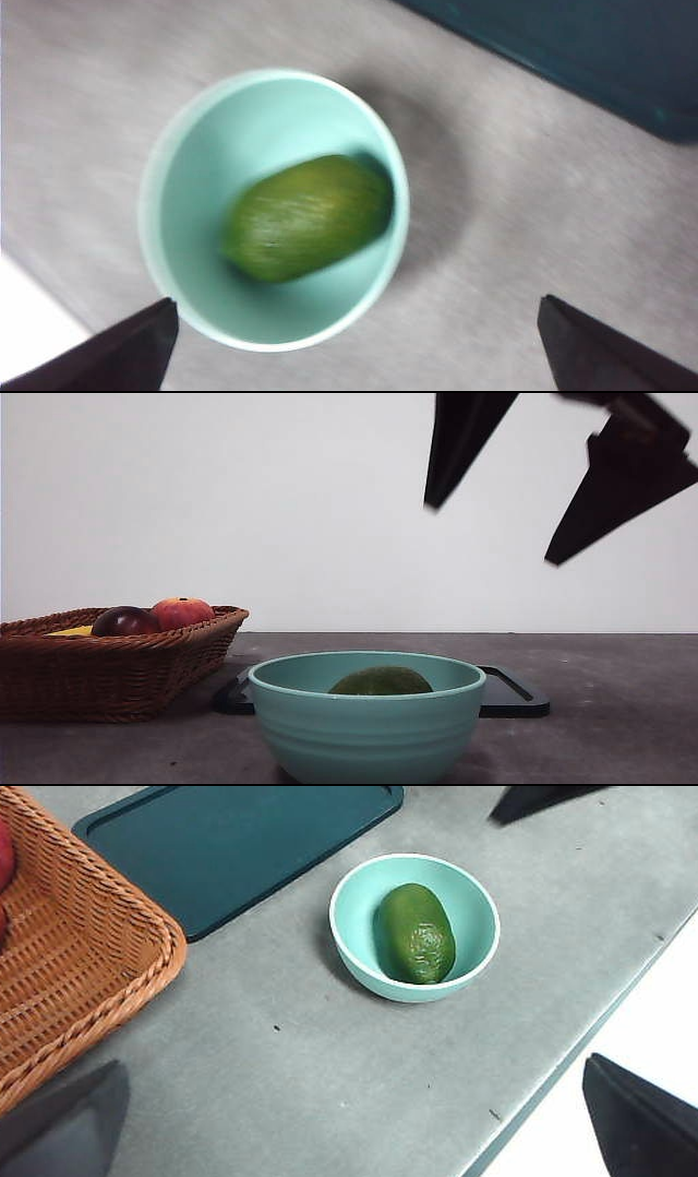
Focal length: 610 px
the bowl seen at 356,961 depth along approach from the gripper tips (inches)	11
